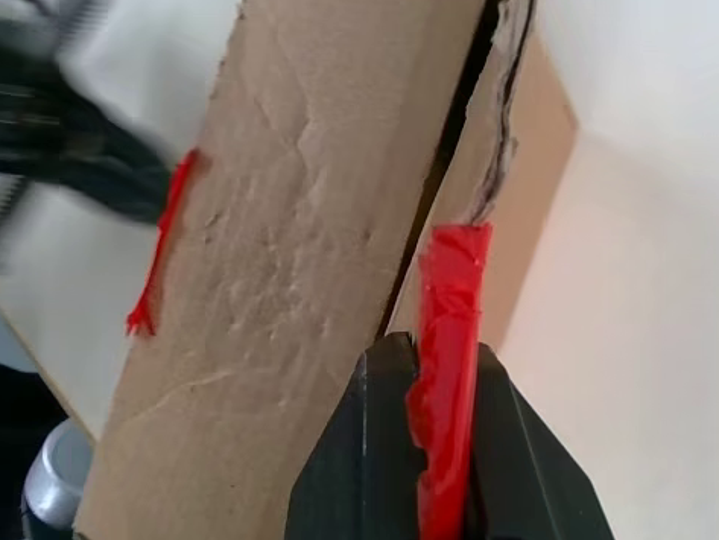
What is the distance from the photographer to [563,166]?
0.191 metres

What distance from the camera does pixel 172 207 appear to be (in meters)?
0.137

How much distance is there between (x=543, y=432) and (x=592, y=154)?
0.150 m

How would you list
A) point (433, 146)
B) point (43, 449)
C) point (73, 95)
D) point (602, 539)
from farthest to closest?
point (43, 449) > point (73, 95) > point (433, 146) > point (602, 539)

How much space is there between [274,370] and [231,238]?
0.030 meters

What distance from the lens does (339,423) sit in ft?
0.222

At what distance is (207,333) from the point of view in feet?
0.409

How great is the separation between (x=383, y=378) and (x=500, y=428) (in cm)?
1.5

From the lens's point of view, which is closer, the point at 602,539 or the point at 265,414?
the point at 602,539

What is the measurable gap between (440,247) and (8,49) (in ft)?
0.590

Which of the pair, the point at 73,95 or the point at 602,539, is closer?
the point at 602,539

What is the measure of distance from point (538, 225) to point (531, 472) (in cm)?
13.4

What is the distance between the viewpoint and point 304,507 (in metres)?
0.061

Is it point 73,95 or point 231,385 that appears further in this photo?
point 73,95

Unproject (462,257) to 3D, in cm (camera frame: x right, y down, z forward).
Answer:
(1.3, -0.2, 7.5)

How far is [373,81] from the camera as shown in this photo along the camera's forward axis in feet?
0.384

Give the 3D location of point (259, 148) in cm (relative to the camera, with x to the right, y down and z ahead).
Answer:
(-2.1, -2.5, 12.8)

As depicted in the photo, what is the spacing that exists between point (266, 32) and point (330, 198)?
0.041m

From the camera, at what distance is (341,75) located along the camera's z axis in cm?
12.1

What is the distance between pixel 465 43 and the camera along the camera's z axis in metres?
0.108

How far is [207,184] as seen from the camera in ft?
0.434

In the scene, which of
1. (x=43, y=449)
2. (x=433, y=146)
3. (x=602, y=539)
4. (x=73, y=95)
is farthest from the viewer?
(x=43, y=449)

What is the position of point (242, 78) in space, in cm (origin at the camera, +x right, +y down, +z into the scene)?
(-2.5, -4.1, 13.3)
